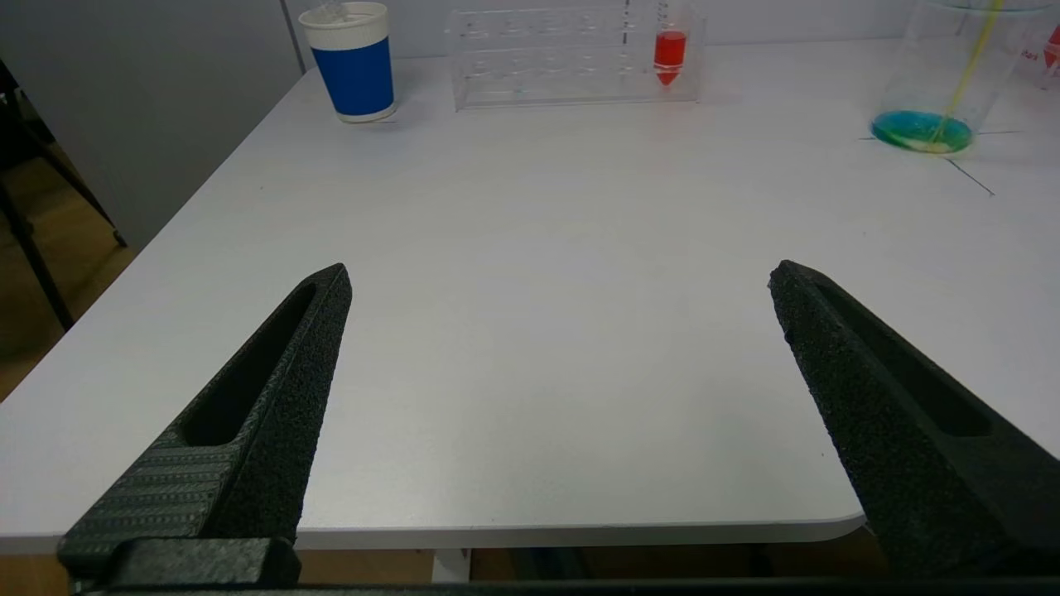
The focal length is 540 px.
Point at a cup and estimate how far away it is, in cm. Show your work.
Location: (348, 27)
Opposite edges: (318, 65), (389, 59)
Size in the image = √((389 − 318)² + (65 − 59)²) = 71 px
Real size ≈ 6.4 cm
Distance = focal length × real size ÷ size in the image = 540 × 6.4 ÷ 71 = 48.7 cm
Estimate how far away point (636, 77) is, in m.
0.528
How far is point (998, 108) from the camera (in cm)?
48.3
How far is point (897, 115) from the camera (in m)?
0.436
